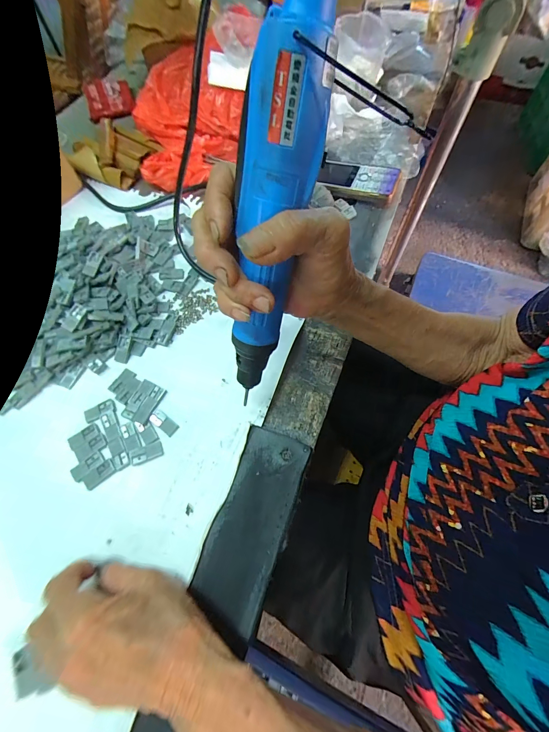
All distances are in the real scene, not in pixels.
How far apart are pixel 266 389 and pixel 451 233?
1.374 m

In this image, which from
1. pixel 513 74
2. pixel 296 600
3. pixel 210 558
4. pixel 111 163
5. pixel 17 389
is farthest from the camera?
pixel 513 74

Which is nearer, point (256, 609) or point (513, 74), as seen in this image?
point (256, 609)

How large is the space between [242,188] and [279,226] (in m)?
0.032

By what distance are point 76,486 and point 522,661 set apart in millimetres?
329

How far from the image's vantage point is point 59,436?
0.291 meters

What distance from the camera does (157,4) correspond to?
0.594 metres

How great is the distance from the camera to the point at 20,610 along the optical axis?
23.9 centimetres

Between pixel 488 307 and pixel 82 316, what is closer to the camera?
pixel 82 316

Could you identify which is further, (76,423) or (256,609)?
(76,423)

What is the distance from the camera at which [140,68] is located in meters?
0.640

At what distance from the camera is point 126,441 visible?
28.5cm

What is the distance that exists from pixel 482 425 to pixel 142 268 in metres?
0.382

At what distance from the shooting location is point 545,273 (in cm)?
117.2

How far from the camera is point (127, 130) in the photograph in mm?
518

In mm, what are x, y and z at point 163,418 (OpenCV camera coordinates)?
(-105, 50, 295)

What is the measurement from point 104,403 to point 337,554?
0.267 m

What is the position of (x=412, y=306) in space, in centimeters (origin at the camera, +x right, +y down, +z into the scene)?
(10.9, -4.7, 24.5)

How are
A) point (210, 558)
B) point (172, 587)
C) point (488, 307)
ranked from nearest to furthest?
point (172, 587)
point (210, 558)
point (488, 307)

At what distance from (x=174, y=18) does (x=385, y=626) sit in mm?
1008

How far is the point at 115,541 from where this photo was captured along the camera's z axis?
251 mm

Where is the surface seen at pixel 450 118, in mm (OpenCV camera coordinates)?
(327, -459, 576)

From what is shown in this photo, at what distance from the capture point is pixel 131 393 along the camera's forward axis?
1.014 feet
